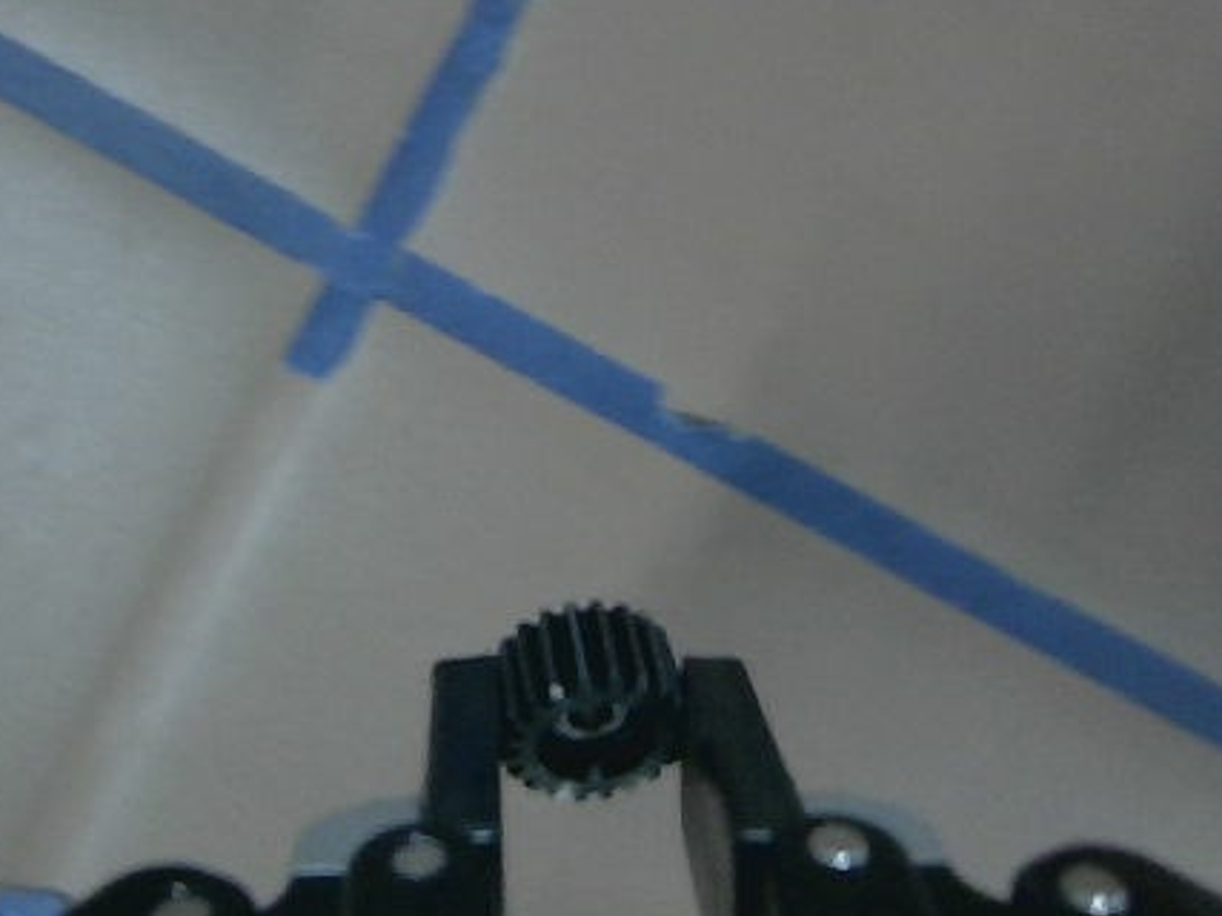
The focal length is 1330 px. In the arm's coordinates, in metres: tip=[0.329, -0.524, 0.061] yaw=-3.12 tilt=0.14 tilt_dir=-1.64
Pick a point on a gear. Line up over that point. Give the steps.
Gear: at (588, 671)
Going straight down, the gripper lands at: (587, 742)
Offset right in the image ≈ -0.001 m
Offset up in the image ≈ 0.012 m
Image right, in the arm's axes = (cos(yaw), sin(yaw)) = (cos(-3.12), sin(-3.12)) = (-1.000, -0.022)
Image up, in the arm's axes = (-sin(yaw), cos(yaw)) = (0.022, -1.000)
Move = offset right × image right + offset up × image up = -0.001 × (-1.000, -0.022) + 0.012 × (0.022, -1.000) = (0.001, -0.012) m
Goal = tip + move = (0.329, -0.524) + (0.001, -0.012) = (0.330, -0.536) m
Distance to move = √(0.001² + (-0.012)²) = 0.012 m
Lined up before moving (within 0.02 m)? 0.012 < 0.02, so yes
